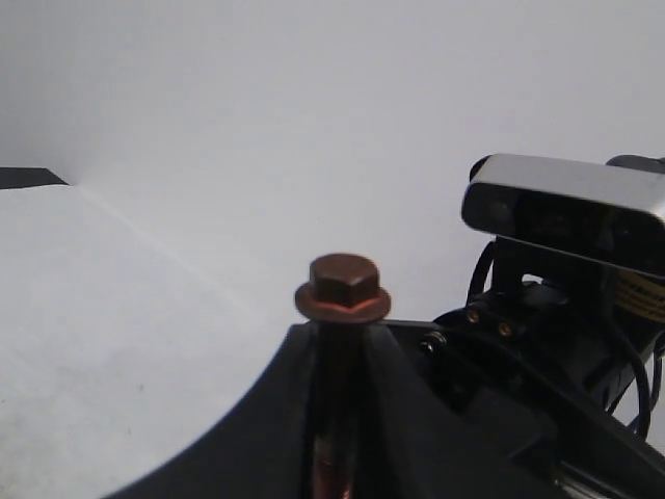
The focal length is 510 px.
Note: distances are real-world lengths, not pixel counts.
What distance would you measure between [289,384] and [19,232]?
624 mm

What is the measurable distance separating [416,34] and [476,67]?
0.262 ft

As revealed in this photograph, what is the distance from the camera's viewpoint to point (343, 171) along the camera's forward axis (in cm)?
66.1

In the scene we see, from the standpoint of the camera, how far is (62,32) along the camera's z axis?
0.71 meters

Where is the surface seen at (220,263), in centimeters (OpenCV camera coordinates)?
(-15.9, 5.1, 72.5)

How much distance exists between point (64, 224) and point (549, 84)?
62.2 centimetres

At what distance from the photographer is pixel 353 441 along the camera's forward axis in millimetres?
118

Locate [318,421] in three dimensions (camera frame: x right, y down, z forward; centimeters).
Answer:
(-0.3, 4.3, 11.5)

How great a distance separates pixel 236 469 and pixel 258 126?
64.0 cm

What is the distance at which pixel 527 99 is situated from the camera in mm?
584

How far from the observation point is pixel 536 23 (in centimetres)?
57.0

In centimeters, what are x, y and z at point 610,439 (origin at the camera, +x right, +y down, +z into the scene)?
(8.3, 6.3, 15.4)

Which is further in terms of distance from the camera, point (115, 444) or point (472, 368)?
point (115, 444)

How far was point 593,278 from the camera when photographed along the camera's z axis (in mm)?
194

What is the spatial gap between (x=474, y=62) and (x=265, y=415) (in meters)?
0.59

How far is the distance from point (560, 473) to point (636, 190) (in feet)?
0.30

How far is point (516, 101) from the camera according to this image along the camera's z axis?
587 millimetres

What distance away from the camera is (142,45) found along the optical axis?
0.69 m

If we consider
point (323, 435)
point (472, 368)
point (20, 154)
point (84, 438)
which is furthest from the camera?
point (20, 154)

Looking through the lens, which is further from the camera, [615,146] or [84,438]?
[615,146]

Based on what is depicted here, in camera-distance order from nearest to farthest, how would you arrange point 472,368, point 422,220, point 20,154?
point 472,368 → point 422,220 → point 20,154

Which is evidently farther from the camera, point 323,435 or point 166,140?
point 166,140

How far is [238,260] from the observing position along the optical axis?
72.0 centimetres
